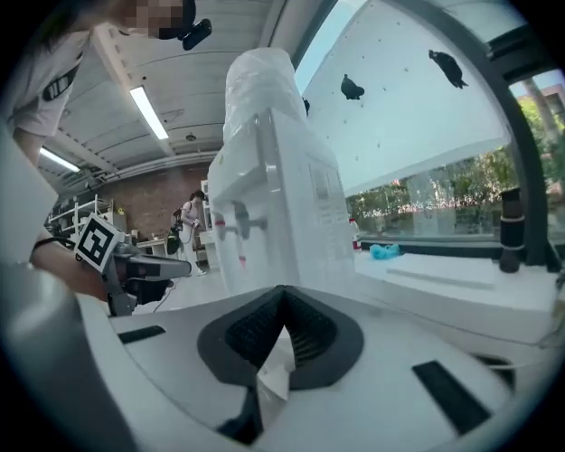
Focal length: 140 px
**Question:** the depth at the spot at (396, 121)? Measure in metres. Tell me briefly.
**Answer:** The spot at (396, 121) sits about 0.47 m away.

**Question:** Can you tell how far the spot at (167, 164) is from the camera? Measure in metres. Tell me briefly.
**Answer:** 2.76 m.

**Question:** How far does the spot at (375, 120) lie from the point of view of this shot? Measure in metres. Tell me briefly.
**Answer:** About 0.58 m.

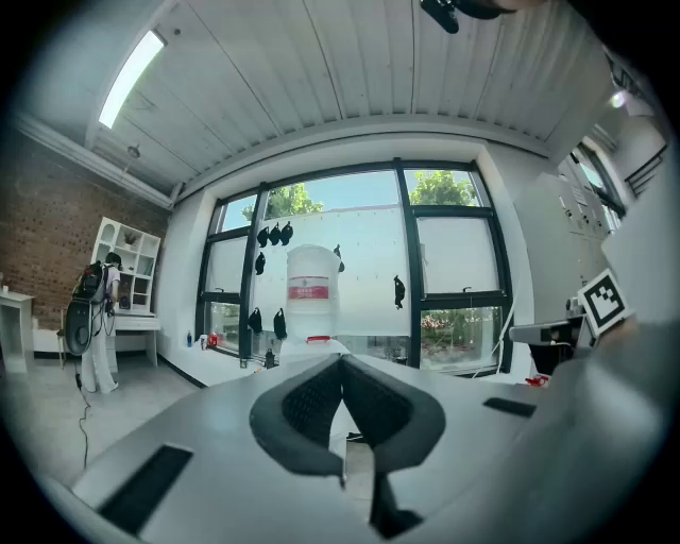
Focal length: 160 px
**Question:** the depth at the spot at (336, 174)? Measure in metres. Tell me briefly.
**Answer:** The spot at (336, 174) sits about 1.72 m away.

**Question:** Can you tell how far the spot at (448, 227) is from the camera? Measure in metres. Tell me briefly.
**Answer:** 1.29 m.

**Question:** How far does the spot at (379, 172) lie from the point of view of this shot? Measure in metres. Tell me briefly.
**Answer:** About 1.62 m.

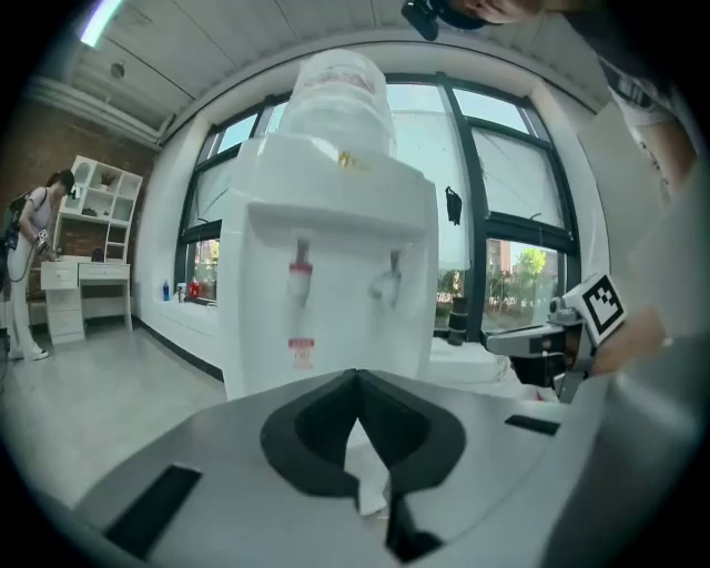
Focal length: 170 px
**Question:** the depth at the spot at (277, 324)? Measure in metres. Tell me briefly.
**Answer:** The spot at (277, 324) sits about 0.19 m away.

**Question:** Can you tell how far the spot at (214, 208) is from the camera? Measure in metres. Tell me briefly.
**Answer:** 1.25 m.

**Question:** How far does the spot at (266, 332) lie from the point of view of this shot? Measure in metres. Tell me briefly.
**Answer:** About 0.19 m.

